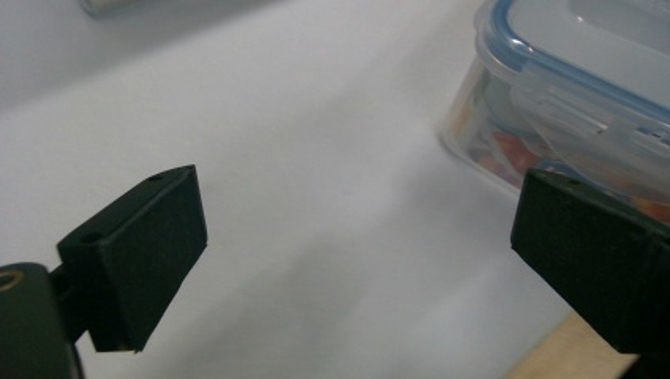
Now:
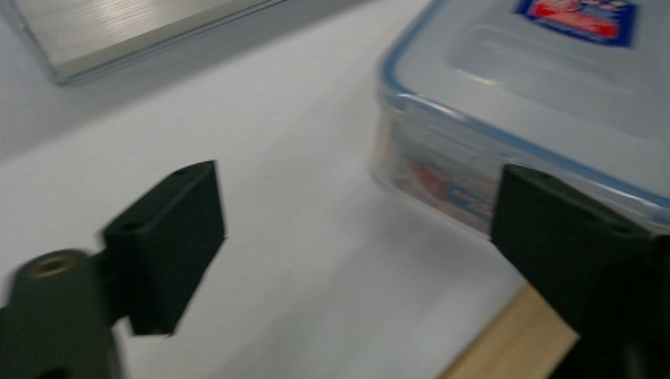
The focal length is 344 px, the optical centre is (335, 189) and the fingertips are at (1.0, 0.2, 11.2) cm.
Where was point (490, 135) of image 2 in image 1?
[631, 105]
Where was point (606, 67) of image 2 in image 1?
out of view
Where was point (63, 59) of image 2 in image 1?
out of view
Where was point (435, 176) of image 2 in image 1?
[528, 149]
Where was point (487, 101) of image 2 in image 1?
[617, 61]
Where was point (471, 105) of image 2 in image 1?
[603, 65]
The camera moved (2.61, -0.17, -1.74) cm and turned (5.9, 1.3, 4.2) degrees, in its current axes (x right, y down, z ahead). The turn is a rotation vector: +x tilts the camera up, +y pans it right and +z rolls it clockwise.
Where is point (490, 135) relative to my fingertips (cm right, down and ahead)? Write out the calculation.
Match in image 1: (631, 105)
Lens distortion: small
Without the rotation = (631, 105) rotated by (-5.9, -1.3, -4.2) degrees = (606, 123)
Shift in x = 606 − 490 = 116 px
Pixels from centre = 606 − 335 = 271 px
Depth = (focal length × move right − pixels from centre × move ahead) ÷ shift = (344 × 2.61 − 271 × (-1.74)) ÷ 116 = (897.84 − (-471.54)) ÷ 116 = 1369.38 ÷ 116 = 11.8 cm
Right of the camera = (x − centre x) × depth ÷ focal length = (490 − 335) × 11.8 ÷ 344 = 5.3 cm
Down from the camera = (y − centre y) × depth ÷ focal length = (135 − 189) × 11.8 ÷ 344 = -1.9 cm
From the fingertips = (right, down, depth) − fingertips = (5.3, -1.9, 11.8) − (1.0, 0.2, 11.2) = (4.3, -2.1, 0.6) cm
Between the fingers? maybe
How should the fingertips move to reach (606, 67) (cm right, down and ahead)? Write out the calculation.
Match in image 1: out of view, so can't triangulate
Depth by eye ≈ 13.9 cm
Right of the camera ≈ 11.1 cm
Down from the camera ≈ -5.0 cm
From the fingertips = (right, down, depth) − fingertips = (11.1, -5.0, 13.9) − (1.0, 0.2, 11.2) = (10.1, -5.2, 2.7) cm
Between the fingers? no
